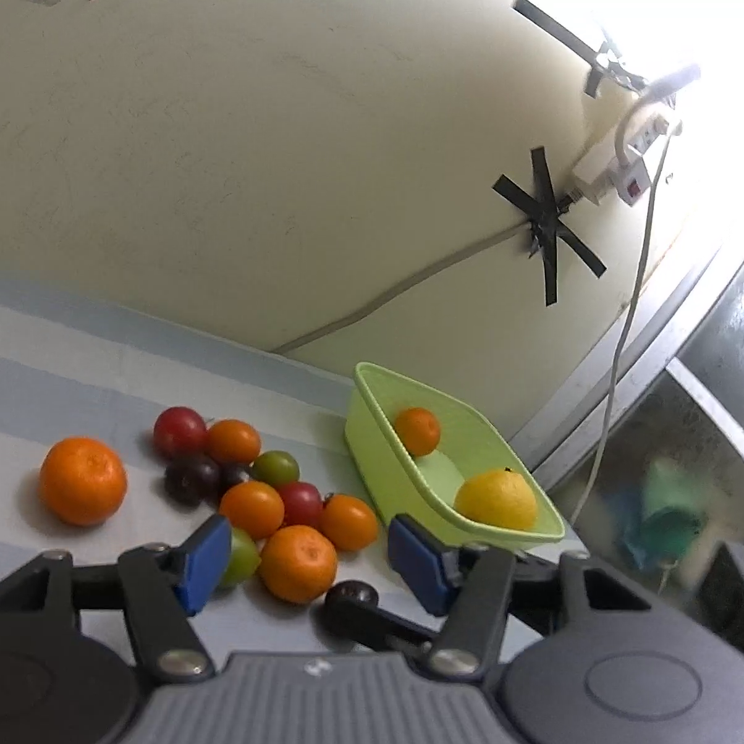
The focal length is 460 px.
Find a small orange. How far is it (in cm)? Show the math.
Location: (418, 426)
Edges: (407, 409), (431, 451)
Span in pixels = sqrt((431 - 407)**2 + (451 - 409)**2) = 48 px
Real span ~ 4.2 cm
Distance from the camera = focal length * real span / span in pixels = 460 * 4.2 / 48 = 40.2 cm
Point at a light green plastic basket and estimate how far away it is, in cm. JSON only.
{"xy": [421, 488], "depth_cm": 26.4}
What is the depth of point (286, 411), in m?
0.367
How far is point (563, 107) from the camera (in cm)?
33.8
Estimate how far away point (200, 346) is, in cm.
37.6
